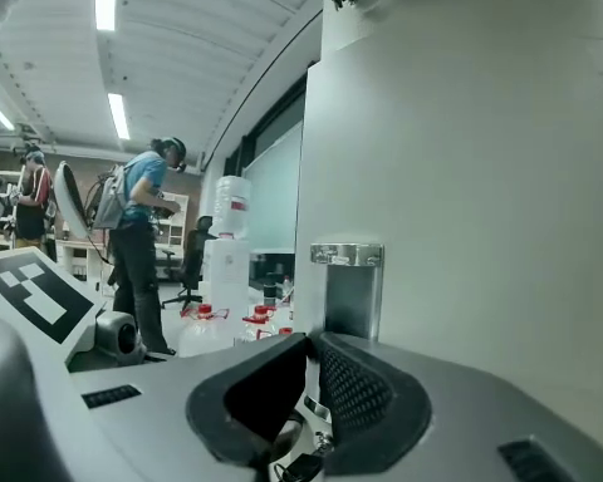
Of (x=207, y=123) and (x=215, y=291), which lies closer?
(x=215, y=291)

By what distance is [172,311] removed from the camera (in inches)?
75.14

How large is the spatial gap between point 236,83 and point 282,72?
78.0 cm

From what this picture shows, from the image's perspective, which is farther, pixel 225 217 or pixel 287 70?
pixel 287 70

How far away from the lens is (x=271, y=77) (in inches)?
65.10

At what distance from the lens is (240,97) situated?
2.064 metres

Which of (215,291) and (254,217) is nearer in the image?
(215,291)

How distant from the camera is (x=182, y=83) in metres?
1.832

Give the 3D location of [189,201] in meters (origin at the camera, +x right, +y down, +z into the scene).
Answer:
(-2.400, -0.840, 3.734)

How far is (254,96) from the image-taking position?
1941 mm

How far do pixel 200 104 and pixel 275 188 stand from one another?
6.357ft

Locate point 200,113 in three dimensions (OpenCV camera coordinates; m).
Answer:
(-1.599, -1.983, 2.484)

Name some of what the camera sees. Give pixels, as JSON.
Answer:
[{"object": "key", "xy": [293, 468]}, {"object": "metal handle", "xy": [348, 278]}]

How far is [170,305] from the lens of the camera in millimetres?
2097

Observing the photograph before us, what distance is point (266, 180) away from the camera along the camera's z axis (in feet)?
6.992

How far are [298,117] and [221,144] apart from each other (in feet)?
6.180

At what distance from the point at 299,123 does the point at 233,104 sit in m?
1.339

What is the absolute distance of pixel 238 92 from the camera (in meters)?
2.087
